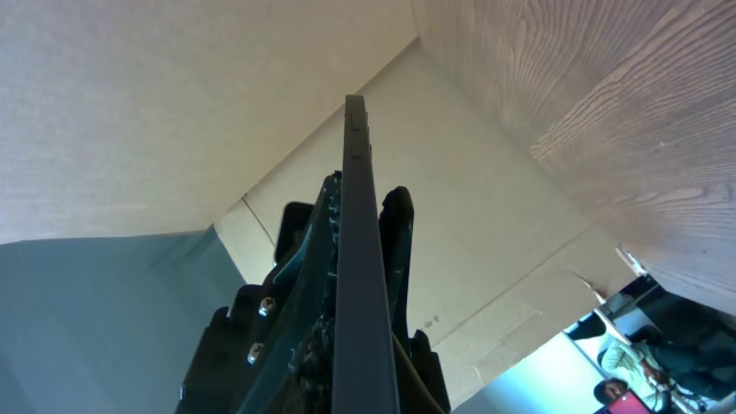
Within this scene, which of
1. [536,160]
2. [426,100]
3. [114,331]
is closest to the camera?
[536,160]

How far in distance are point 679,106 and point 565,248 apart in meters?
0.617

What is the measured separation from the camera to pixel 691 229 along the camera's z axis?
1.622ft

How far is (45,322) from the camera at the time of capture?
1.845 m

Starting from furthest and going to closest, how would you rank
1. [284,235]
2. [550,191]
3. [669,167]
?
[550,191], [669,167], [284,235]

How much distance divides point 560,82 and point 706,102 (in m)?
0.197

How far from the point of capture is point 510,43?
528mm

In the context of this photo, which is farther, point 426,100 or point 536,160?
point 426,100

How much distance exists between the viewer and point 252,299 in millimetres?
152

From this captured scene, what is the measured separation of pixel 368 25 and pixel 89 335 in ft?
7.247

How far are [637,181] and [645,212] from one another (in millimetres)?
88

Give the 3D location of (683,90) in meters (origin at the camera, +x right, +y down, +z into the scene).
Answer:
(0.281, -0.101, 0.326)

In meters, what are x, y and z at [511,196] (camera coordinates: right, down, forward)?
(0.365, -0.023, 0.930)

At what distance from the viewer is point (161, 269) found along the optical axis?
2.762 m

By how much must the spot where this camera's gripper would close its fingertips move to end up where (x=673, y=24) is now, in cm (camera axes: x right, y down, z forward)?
(23.8, -17.4, 19.1)

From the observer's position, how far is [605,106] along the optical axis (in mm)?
448

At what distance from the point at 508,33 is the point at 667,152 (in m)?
0.246

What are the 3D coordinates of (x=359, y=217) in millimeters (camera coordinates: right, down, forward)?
(-1, 3, 93)

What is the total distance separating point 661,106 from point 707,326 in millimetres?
3149

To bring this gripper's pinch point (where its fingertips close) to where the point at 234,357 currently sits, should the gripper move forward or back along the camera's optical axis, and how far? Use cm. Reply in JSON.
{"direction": "forward", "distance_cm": 5.5}

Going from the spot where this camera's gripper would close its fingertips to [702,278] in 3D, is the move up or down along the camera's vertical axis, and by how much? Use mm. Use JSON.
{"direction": "down", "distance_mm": 81}

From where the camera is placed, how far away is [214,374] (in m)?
0.144

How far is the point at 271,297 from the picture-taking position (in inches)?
5.52

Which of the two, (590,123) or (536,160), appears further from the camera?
(536,160)

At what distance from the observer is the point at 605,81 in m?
0.408

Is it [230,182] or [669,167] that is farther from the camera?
[230,182]

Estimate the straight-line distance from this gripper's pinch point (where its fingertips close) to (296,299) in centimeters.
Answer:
2.2
